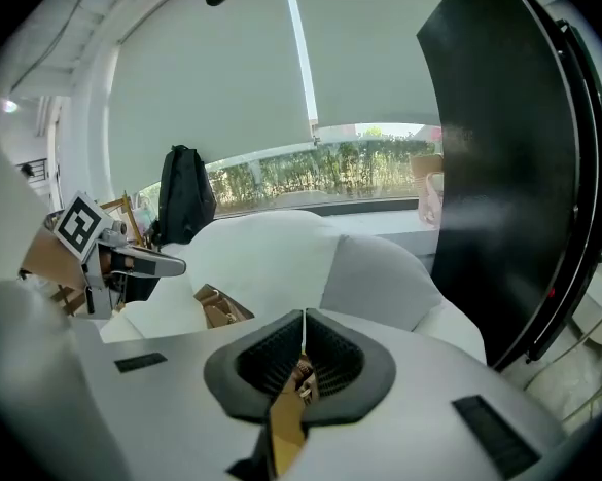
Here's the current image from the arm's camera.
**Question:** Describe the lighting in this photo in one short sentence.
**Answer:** Daylight comes in from the window, leaving the room fairly bright despite the lowered blinds.

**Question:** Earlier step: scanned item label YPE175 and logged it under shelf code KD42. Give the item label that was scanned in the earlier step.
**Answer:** YPE175

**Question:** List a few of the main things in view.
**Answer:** White sofa, grey cushion, window blinds, black panel, gripper, marker tag

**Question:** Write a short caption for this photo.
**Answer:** Gripper facing a white sofa by a window

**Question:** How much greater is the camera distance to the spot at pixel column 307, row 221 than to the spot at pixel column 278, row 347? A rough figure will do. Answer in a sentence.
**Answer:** Measured from the camera, the spot at pixel column 307, row 221 sits behind the spot at pixel column 278, row 347 by 315 millimeters.

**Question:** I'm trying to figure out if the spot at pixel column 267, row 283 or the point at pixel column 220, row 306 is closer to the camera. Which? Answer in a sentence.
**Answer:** Weighing the spot at pixel column 267, row 283 against the point at pixel column 220, row 306 for camera distance, the nearer is the point at pixel column 220, row 306.

